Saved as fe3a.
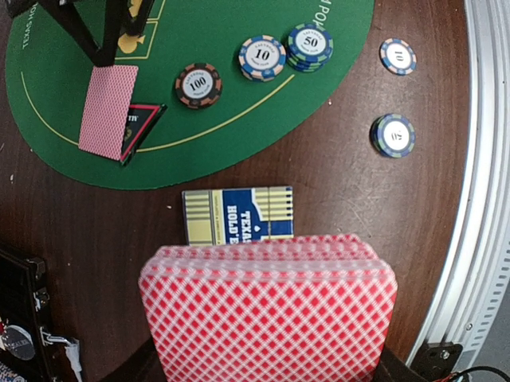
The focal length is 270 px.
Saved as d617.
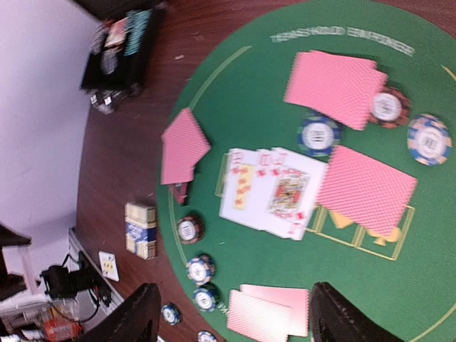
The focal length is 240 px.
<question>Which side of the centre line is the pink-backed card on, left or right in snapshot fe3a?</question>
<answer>left</answer>
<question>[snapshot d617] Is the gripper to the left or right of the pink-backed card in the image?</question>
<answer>left</answer>
